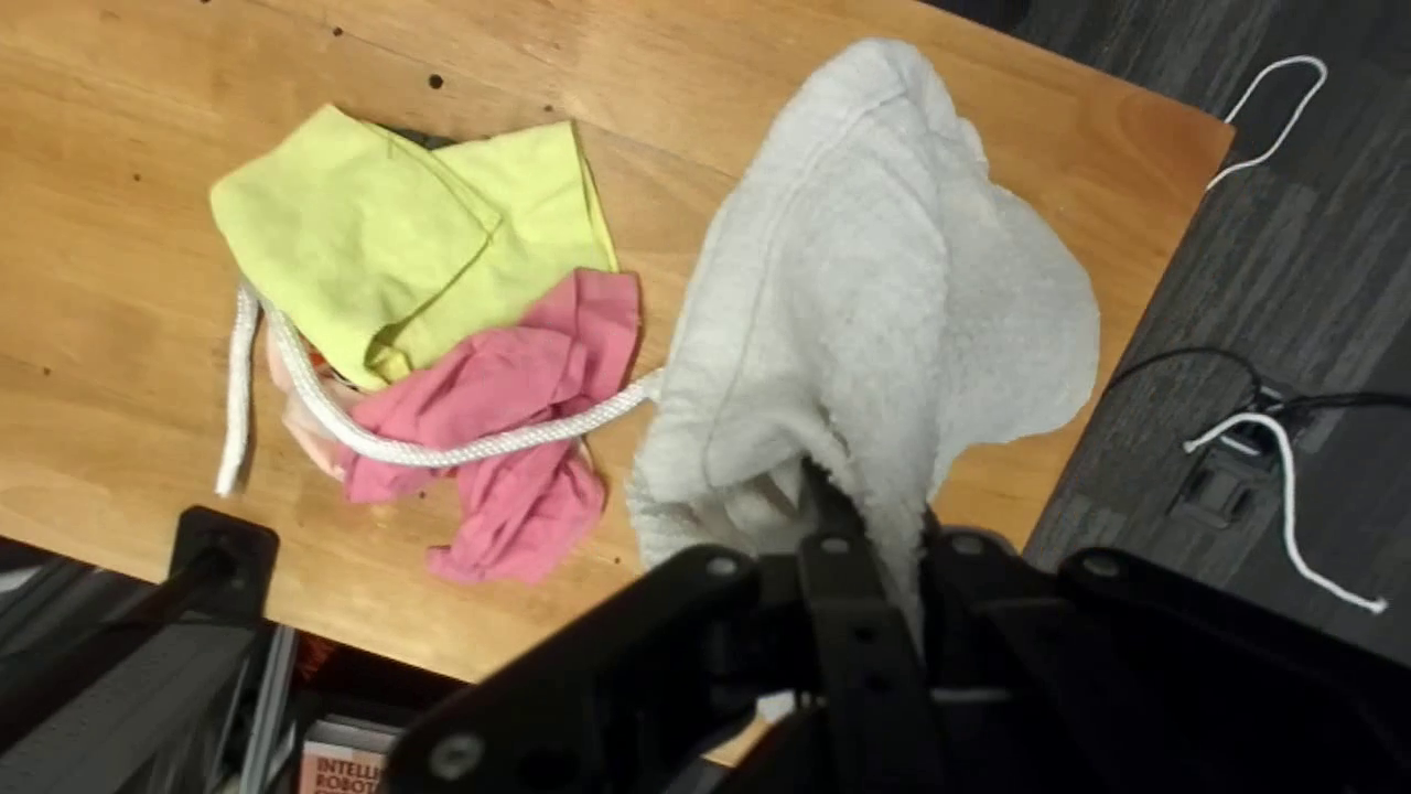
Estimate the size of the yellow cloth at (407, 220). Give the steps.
True span ≈ 22.1 cm
Edges: (262, 293), (575, 138)
Span in pixels = √((575 − 262)² + (293 − 138)²) = 349 px
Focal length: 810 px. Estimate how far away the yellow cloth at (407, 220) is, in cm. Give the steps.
Depth = focal length × true span ÷ span in pixels = 810 × 22.1 ÷ 349 = 51.3 cm
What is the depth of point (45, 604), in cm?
124.9
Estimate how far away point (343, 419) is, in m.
0.482
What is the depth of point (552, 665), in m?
0.098
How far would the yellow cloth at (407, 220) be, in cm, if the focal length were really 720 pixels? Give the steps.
Depth = focal length × true span ÷ span in pixels = 720 × 22.1 ÷ 349 = 45.6 cm
